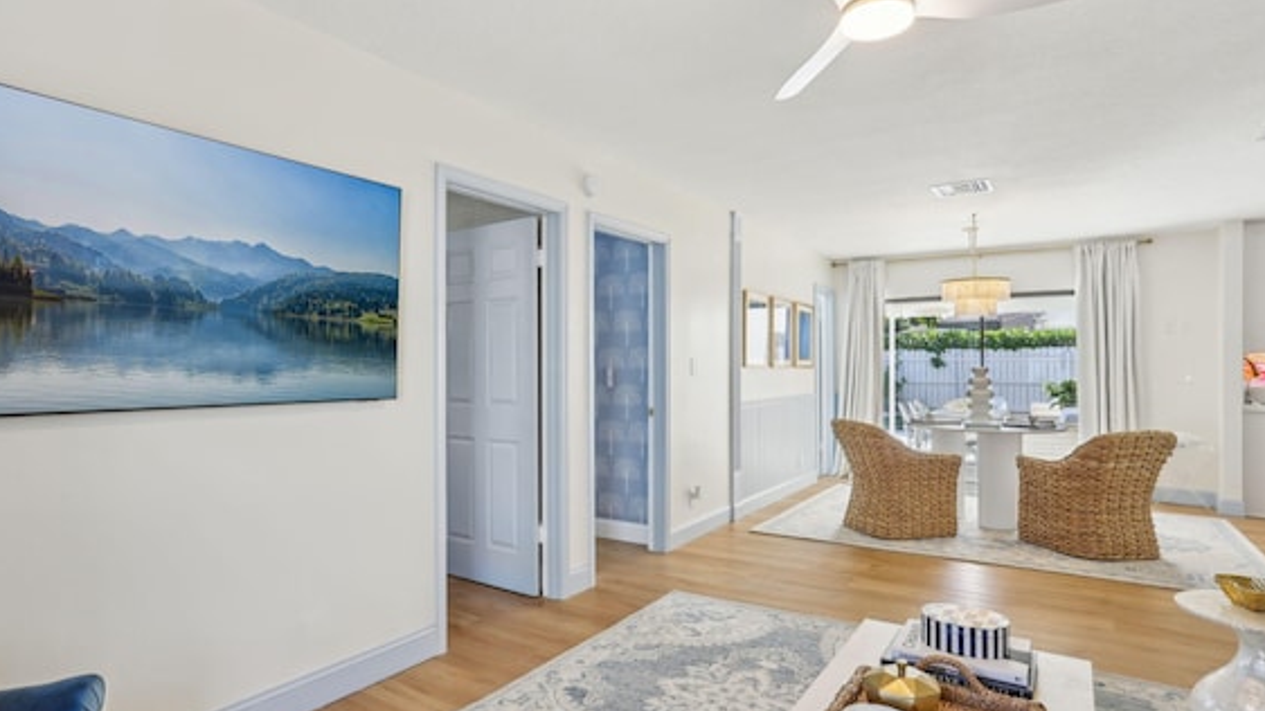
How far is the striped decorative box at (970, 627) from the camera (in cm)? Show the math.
Edge pixels: (919, 624), (1010, 639)
Real span ≈ 25.6 cm
Span in the image = sqrt((1010 - 919)^2 + (639 - 624)^2) = 92 px
Focal length ≈ 700 px
Distance from the camera = focal length * real span / span in the image = 700 * 25.6 / 92 = 194.8 cm
